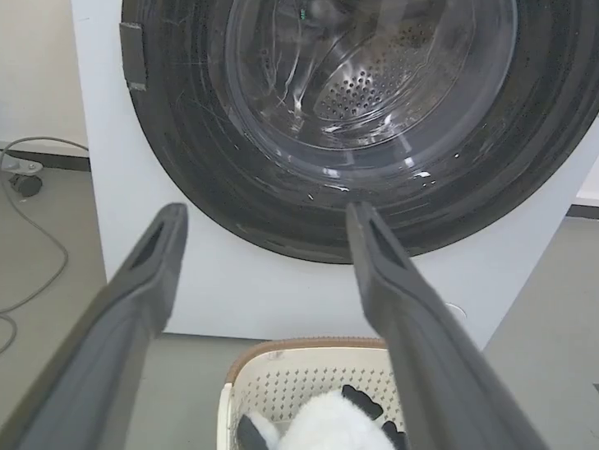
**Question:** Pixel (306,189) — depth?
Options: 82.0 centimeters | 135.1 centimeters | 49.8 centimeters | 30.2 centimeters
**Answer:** 49.8 centimeters

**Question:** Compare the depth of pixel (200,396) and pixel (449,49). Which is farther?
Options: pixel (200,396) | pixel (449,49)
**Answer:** pixel (200,396)

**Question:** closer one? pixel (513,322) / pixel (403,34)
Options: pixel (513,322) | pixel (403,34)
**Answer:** pixel (403,34)

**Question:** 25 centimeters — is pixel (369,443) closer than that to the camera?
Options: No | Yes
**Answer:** No

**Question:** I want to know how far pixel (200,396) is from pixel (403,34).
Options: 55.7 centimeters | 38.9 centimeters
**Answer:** 55.7 centimeters

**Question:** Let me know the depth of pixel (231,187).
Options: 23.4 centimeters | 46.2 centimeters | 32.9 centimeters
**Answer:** 46.2 centimeters

